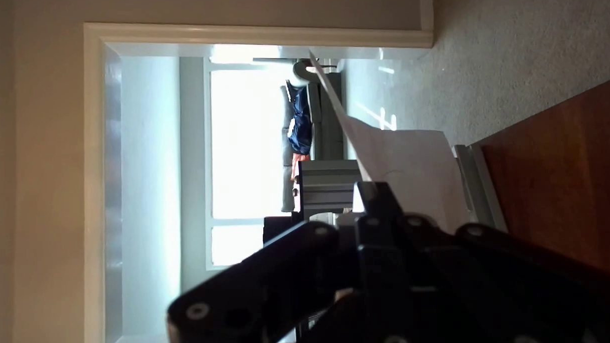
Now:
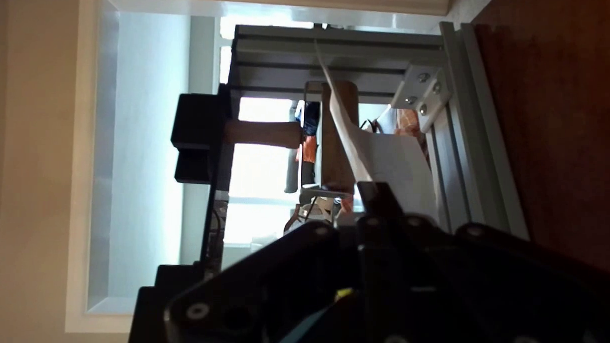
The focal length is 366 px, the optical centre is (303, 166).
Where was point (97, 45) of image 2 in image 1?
[103, 93]
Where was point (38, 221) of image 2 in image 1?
[52, 267]
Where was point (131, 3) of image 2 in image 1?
[132, 50]
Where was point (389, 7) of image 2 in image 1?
[377, 42]
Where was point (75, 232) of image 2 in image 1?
[90, 276]
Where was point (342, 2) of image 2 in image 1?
[334, 40]
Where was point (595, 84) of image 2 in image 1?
[580, 235]
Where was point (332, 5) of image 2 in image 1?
[325, 43]
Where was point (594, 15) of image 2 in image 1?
[576, 186]
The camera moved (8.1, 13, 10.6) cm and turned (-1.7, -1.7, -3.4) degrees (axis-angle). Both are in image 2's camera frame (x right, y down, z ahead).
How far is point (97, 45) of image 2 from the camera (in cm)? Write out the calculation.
Same point in image 1: (103, 93)
Lens distortion: small
Without the rotation = (103, 93) rotated by (1.7, 1.7, 3.4) degrees = (121, 72)
Disparity in y = 72 − 45 = 27 px
Pixels from centre = 72 − 166 = -94 px
Depth = (focal length × move down − pixels from centre × move ahead) / disparity = (366 × 13 − (-94) × 10.6) / 27 = (4758 − (-996.4)) / 27 = 5754.4 / 27 = 213.1 cm
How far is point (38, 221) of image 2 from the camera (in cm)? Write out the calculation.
Same point in image 1: (52, 267)
Lens distortion: small
Without the rotation = (52, 267) rotated by (1.7, 1.7, 3.4) degrees = (64, 239)
Disparity in x = 64 − 38 = 26 px
Pixels from centre = 64 − 303 = -239 px
Depth = (focal length × move right − pixels from centre × move ahead) / disparity = (366 × 8.1 − (-239) × 10.6) / 26 = (2964.6 − (-2533.4)) / 26 = 5498 / 26 = 211.5 cm
